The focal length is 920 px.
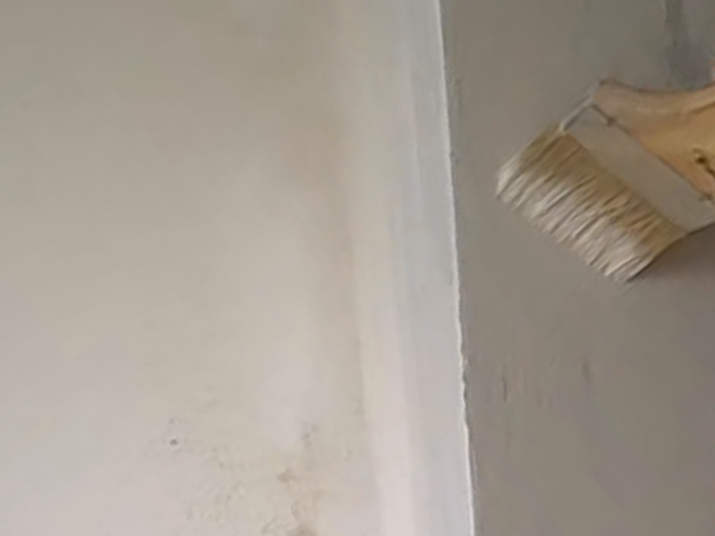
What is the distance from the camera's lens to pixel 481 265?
440 mm

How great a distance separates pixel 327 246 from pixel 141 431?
1.290 ft

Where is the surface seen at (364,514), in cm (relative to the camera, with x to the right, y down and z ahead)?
(0.9, 37.0, 138.5)

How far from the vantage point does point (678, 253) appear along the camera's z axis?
17.32 inches

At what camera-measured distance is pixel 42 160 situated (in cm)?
137.6

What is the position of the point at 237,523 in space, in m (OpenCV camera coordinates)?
(-0.180, 0.382, 1.378)

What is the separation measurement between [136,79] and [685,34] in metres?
1.05

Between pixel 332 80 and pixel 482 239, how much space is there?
899mm

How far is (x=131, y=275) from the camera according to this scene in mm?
1407

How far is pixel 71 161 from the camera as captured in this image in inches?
54.35

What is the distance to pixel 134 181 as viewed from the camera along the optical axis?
1394 mm

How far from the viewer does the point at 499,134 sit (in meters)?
0.43

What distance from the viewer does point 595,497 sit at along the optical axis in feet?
1.50

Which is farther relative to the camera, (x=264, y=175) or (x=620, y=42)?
(x=264, y=175)

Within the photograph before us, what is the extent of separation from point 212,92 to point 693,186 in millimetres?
1057

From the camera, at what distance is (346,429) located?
1361mm

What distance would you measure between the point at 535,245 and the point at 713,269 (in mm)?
86

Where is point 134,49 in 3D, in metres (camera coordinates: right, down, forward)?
(-0.325, -0.319, 1.342)

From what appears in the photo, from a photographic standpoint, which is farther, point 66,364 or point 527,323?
point 66,364

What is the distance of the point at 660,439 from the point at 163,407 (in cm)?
102.7
